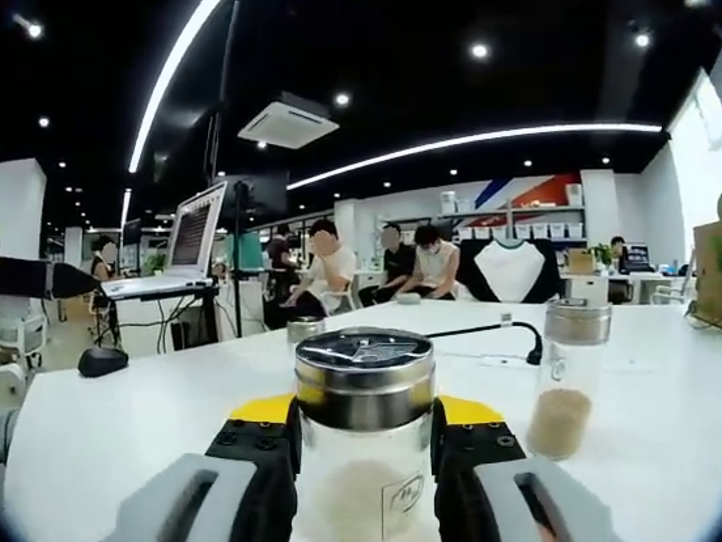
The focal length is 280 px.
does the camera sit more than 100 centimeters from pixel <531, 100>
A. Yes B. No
A
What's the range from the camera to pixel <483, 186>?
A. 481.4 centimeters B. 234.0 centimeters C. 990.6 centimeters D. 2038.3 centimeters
A
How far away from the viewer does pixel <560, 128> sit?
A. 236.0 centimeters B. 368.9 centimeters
A
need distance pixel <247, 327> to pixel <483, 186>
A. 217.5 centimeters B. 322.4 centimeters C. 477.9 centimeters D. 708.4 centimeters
C
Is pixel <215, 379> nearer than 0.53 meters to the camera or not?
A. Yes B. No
A
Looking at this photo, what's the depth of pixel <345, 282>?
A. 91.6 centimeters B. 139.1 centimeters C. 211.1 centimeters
C
